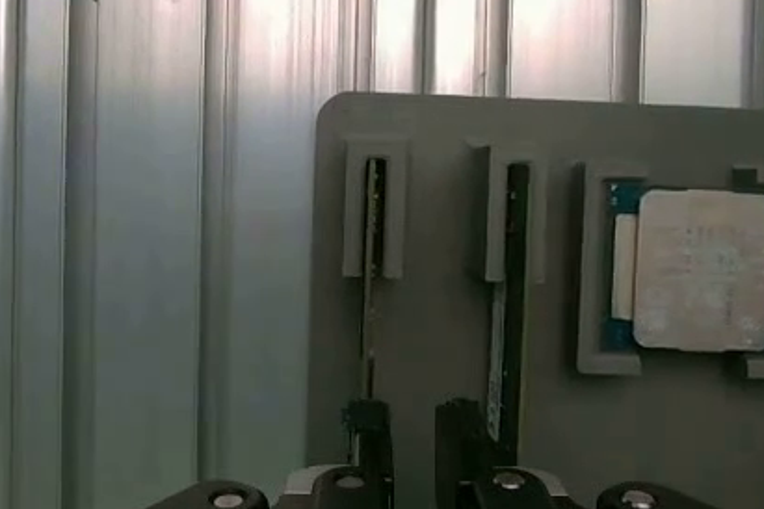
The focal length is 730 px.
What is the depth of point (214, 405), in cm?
21.4
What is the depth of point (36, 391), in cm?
21.1
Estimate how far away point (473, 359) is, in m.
0.207
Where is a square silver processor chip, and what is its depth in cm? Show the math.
Position in the image: (709, 290)
Edge pixels: (698, 350), (706, 189)
Apparent size = √((706 − 698)² + (350 − 189)²) = 161 px
True size ≈ 4.3 cm
Depth = focal length × true size ÷ apparent size = 730 × 4.3 ÷ 161 = 19.5 cm
